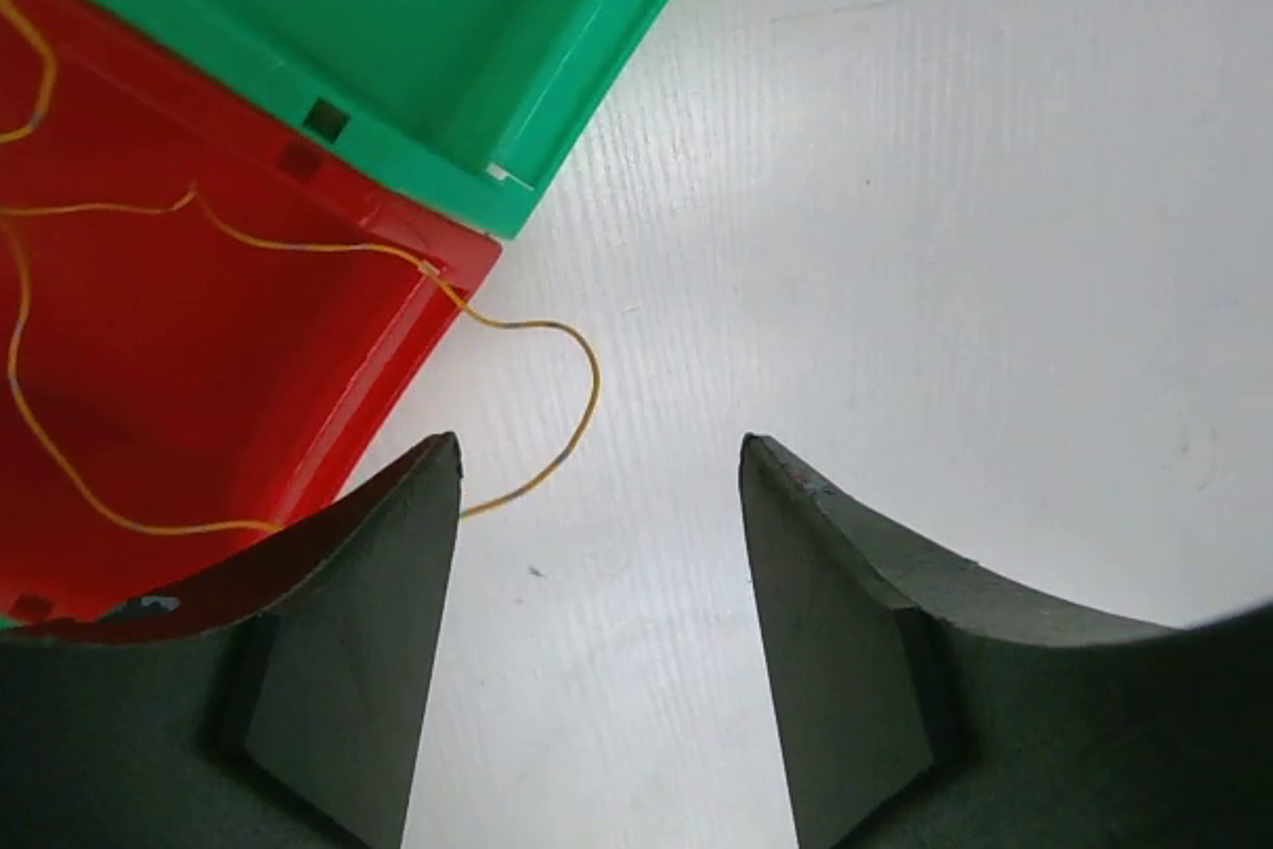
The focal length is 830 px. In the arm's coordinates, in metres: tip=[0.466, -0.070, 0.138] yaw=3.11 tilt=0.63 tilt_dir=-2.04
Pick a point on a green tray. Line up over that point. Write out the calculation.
Green tray: at (430, 5)
Where the gripper would land: (480, 298)
Gap right in the image: about -0.010 m
Gap up in the image: about 0.084 m
Image right, in the arm's axes = (cos(yaw), sin(yaw)) = (cos(3.11), sin(3.11)) = (-1.000, 0.032)
Image up, in the arm's axes = (-sin(yaw), cos(yaw)) = (-0.032, -1.000)
Move = gap right * image right + gap up * image up = -0.010 * (-1.000, 0.032) + 0.084 * (-0.032, -1.000) = (0.007, -0.084) m
Target = tip + move = (0.466, -0.070) + (0.007, -0.084) = (0.473, -0.154) m
Length of the move = sqrt(0.007^2 + (-0.084)^2) = 0.084 m
Already lined up (within 0.02 m)? 0.084 >= 0.02, so no
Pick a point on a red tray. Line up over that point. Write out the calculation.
Red tray: at (212, 376)
Where the gripper would land: (480, 298)
Gap right in the image: about -0.080 m
Gap up in the image: about -0.016 m
Image right, in the arm's axes = (cos(yaw), sin(yaw)) = (cos(3.11), sin(3.11)) = (-1.000, 0.032)
Image up, in the arm's axes = (-sin(yaw), cos(yaw)) = (-0.032, -1.000)
Move = gap right * image right + gap up * image up = -0.080 * (-1.000, 0.032) + (-0.016) * (-0.032, -1.000) = (0.081, 0.013) m
Target = tip + move = (0.466, -0.070) + (0.081, 0.013) = (0.547, -0.057) m
Length of the move = sqrt(0.081^2 + 0.013^2) = 0.082 m
Already lined up (within 0.02 m)? 0.082 >= 0.02, so no
